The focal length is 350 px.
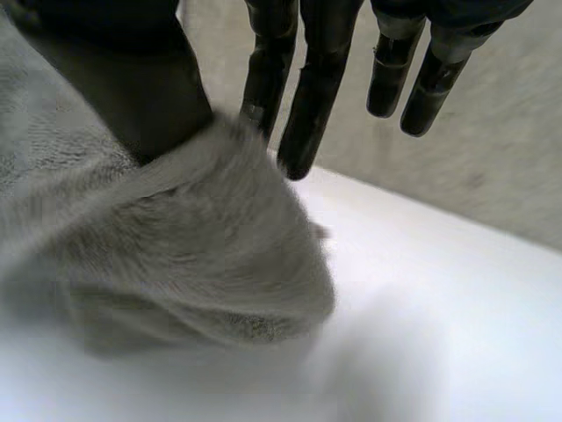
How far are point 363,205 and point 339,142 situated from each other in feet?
0.60

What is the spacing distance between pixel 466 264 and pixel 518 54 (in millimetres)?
335

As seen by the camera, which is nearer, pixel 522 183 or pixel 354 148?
pixel 522 183

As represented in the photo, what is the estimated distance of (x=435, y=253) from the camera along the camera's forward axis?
0.49m

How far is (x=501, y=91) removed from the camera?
55.0 cm

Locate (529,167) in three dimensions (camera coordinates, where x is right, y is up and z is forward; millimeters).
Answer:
(404, 65, 552)

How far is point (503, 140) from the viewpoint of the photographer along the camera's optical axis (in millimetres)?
563

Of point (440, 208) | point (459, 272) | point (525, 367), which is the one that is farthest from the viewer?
point (440, 208)

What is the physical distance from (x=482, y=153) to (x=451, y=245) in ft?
0.61

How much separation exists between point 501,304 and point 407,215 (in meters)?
0.22

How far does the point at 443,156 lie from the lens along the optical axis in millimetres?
622

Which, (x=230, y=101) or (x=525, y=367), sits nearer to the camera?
(x=525, y=367)

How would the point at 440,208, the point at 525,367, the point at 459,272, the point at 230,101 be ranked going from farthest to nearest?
the point at 230,101
the point at 440,208
the point at 459,272
the point at 525,367

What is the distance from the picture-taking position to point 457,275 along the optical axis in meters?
0.45

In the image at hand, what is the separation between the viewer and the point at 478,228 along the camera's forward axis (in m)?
0.59

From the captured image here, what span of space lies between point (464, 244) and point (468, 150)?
17.7 cm

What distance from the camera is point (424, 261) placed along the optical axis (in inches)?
18.31

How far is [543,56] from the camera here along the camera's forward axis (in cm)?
51.1

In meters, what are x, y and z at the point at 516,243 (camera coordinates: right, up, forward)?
(0.387, -0.058, 0.556)

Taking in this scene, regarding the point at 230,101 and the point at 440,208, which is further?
the point at 230,101

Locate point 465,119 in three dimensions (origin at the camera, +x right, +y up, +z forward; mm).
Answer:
(322, 152, 588)

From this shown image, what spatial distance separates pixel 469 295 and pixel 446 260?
0.238 ft

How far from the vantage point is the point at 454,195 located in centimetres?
62.6
